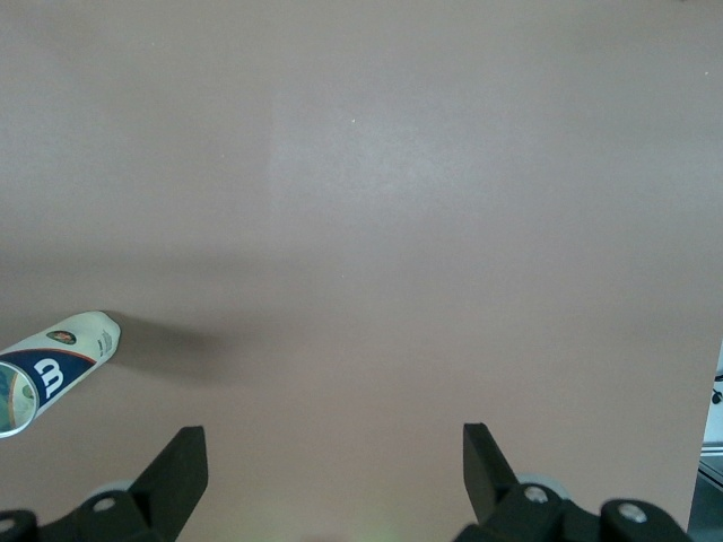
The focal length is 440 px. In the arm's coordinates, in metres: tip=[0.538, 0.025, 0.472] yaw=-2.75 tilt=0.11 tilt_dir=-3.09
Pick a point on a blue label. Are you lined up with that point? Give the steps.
Blue label: pixel (53, 369)
Going straight down, the gripper lands at: (318, 264)
Gap right in the picture ≈ -0.291 m
Gap up in the picture ≈ -0.087 m
Picture right, in the arm's axes = (cos(yaw), sin(yaw)) = (cos(-2.75), sin(-2.75)) = (-0.924, -0.382)
Picture up, in the arm's axes = (-sin(yaw), cos(yaw)) = (0.382, -0.924)
Move = gap right * picture right + gap up * picture up = -0.291 * (-0.924, -0.382) + (-0.087) * (0.382, -0.924) = (0.236, 0.192) m
Goal = tip + move = (0.538, 0.025) + (0.236, 0.192) = (0.774, 0.217) m
Length of the move = sqrt(0.236^2 + 0.192^2) = 0.304 m
Lined up (within 0.02 m)? 0.304 >= 0.02, so no
